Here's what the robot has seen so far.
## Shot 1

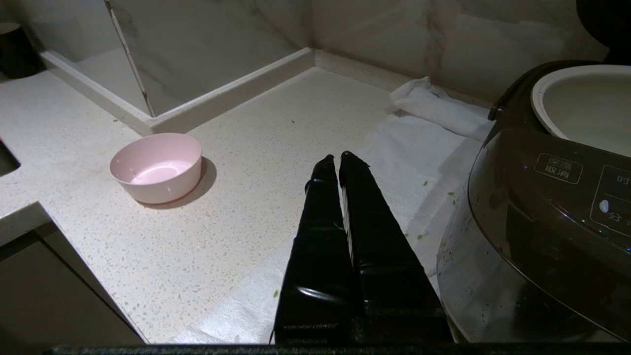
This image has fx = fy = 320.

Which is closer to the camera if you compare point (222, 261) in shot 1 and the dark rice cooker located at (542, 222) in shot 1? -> The dark rice cooker located at (542, 222) in shot 1 is closer to the camera.
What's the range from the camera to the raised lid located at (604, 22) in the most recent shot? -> 0.334m from the camera.
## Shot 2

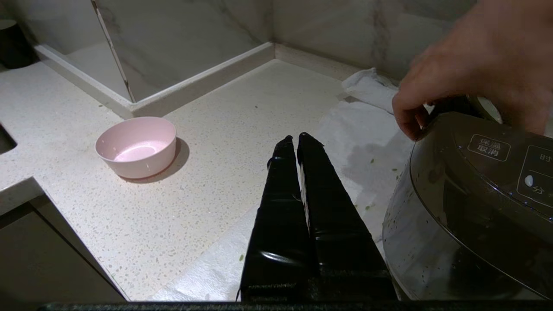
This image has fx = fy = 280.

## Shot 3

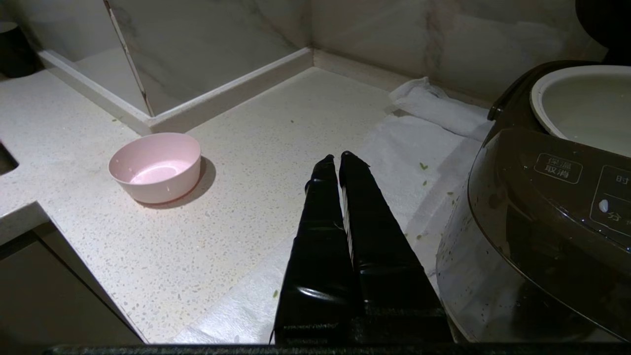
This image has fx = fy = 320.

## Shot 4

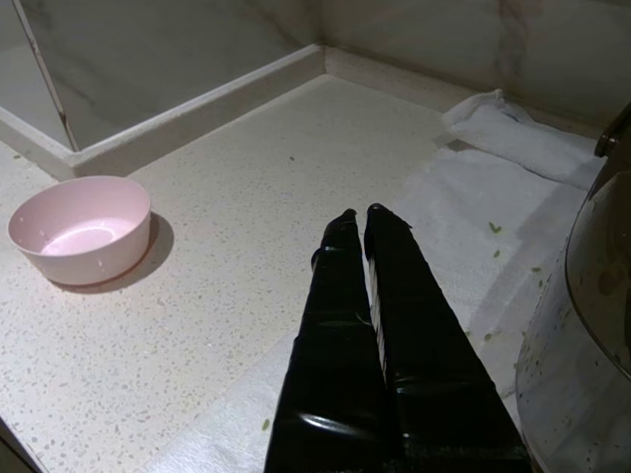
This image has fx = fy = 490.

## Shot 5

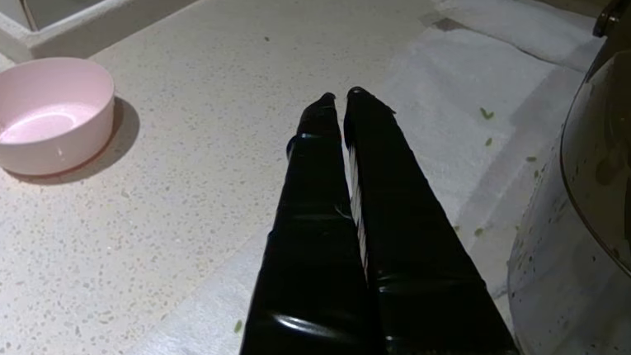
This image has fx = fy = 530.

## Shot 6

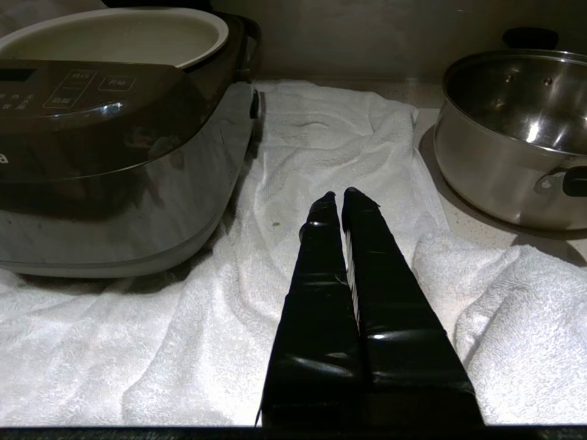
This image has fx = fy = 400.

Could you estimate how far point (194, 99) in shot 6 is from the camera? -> About 0.295m.
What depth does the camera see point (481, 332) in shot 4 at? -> Its depth is about 0.379m.
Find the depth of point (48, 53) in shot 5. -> I'd estimate 0.505m.
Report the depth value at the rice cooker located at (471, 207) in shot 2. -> Maybe 0.164m.
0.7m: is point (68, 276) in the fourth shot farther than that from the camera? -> No.
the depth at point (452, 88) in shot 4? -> 0.642m from the camera.
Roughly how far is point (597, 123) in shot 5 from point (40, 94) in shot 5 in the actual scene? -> The distance is about 0.452m.
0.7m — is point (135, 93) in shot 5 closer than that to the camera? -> Yes.
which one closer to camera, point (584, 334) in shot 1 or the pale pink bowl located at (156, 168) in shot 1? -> It looks like point (584, 334) in shot 1 is nearer.
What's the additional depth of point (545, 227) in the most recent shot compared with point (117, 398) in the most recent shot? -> The gap is 0.108m.
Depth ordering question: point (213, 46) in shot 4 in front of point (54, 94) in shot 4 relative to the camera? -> No.
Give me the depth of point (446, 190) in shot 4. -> It's roughly 0.512m from the lens.
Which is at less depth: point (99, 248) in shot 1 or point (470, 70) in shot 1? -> Point (99, 248) in shot 1 is in front.
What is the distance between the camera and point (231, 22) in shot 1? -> Roughly 0.553m from the viewpoint.
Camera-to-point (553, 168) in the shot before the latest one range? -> Its depth is about 0.241m.
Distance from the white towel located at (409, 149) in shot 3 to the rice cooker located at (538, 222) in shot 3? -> roughly 0.345m
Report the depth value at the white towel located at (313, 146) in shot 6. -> The camera is 0.518m from the white towel located at (313, 146) in shot 6.
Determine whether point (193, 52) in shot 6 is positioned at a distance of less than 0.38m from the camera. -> No.
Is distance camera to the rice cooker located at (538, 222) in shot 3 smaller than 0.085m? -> No.
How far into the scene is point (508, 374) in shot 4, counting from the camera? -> I'd estimate 0.346m.
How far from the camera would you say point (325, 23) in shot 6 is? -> Around 0.592m.
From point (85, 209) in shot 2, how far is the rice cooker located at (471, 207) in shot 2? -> It comes to 0.450m.
